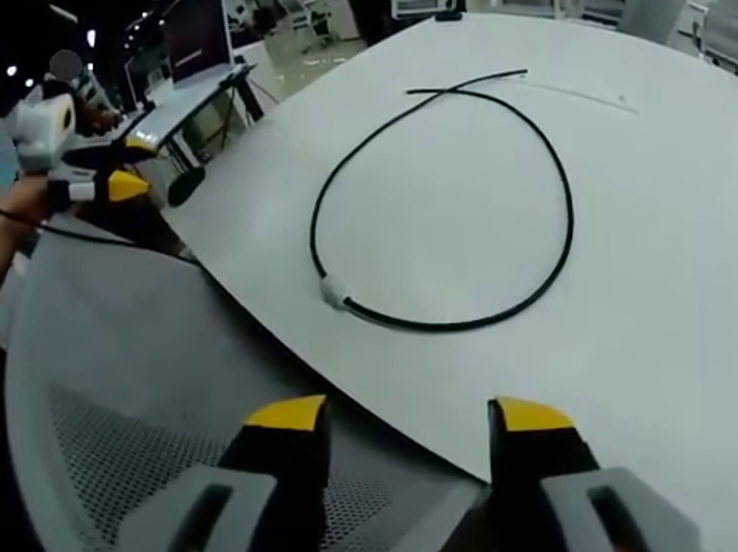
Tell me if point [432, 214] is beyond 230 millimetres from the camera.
Yes
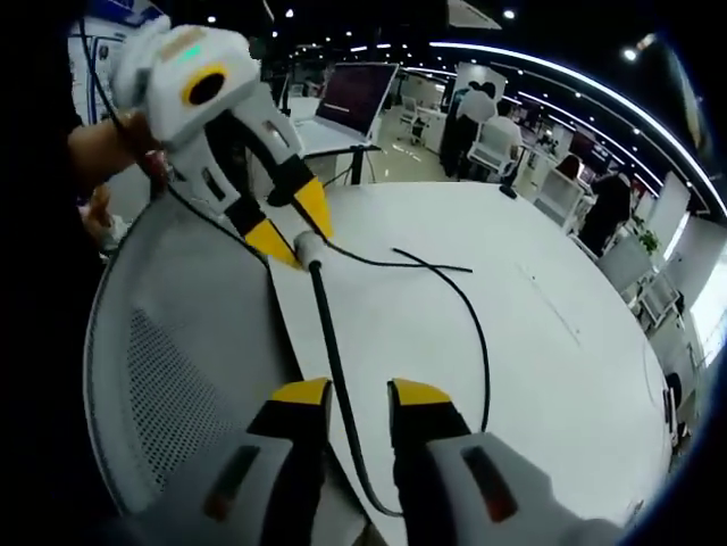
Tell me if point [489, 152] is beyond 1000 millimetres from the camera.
Yes
